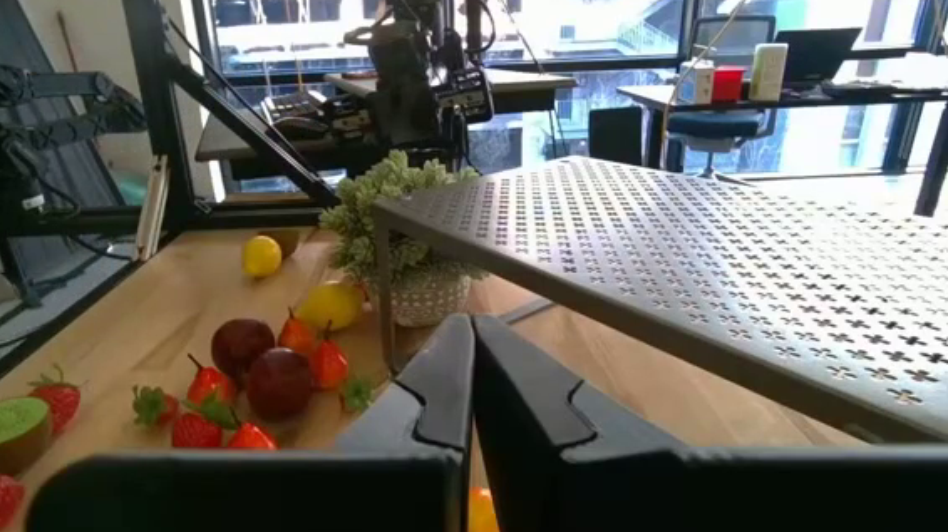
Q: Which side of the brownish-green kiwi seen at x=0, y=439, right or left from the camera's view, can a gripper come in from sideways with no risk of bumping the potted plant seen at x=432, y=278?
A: left
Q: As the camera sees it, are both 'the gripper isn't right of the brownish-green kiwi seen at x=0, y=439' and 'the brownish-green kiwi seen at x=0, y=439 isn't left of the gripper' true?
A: no
